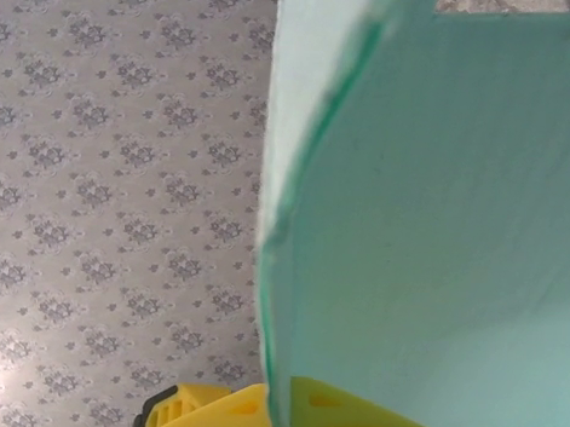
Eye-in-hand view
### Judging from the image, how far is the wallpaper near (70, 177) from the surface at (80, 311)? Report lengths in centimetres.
~20.1 cm

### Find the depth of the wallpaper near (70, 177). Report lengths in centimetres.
~68.6 cm

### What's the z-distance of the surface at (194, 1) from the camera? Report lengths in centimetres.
~70.2 cm

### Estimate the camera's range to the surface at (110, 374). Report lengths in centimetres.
~71.1 cm

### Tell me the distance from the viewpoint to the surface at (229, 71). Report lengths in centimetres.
~71.7 cm

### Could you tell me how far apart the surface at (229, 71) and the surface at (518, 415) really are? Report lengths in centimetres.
~66.0 cm

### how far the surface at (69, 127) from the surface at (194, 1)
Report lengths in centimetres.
~26.1 cm

